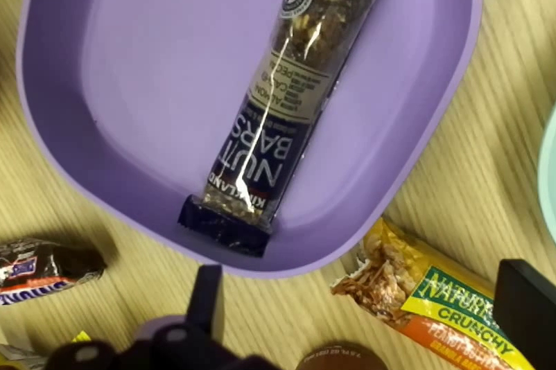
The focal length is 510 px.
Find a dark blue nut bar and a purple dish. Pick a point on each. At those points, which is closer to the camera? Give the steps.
Dark blue nut bar: at (274, 120), depth ~ 21.7 cm
Purple dish: at (149, 85), depth ~ 25.3 cm
Compare the depths: 21.7 < 25.3
Closer to the camera: dark blue nut bar
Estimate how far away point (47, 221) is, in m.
0.30
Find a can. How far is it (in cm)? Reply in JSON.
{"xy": [345, 369], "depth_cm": 24.7}
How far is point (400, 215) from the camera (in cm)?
24.5
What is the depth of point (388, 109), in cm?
22.8
